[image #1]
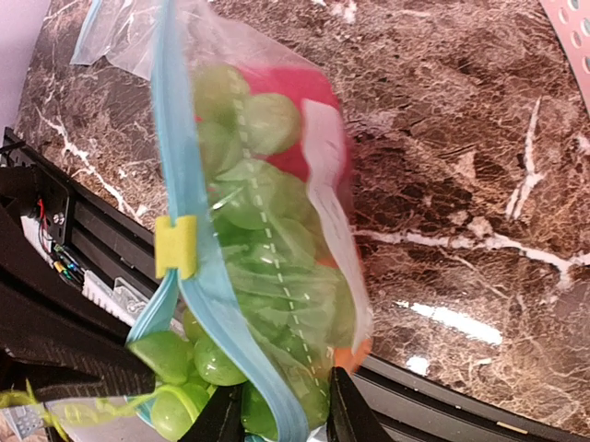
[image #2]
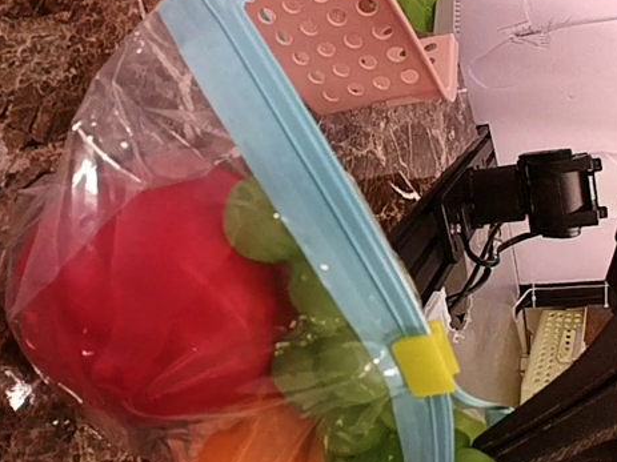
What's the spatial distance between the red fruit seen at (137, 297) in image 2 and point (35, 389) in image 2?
74 millimetres
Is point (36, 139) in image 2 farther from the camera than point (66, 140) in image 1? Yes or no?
no
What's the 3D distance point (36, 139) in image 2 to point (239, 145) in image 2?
99 millimetres
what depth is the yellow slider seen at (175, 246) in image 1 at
67 millimetres
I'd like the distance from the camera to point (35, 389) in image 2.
124 millimetres
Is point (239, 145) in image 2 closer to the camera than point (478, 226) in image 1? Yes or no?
yes
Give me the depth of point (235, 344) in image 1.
70 millimetres
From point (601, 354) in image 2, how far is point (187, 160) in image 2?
106 millimetres
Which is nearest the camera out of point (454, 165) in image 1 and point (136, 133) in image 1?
point (454, 165) in image 1
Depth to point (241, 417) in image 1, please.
78 millimetres
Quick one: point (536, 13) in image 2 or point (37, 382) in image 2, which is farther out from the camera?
point (536, 13) in image 2
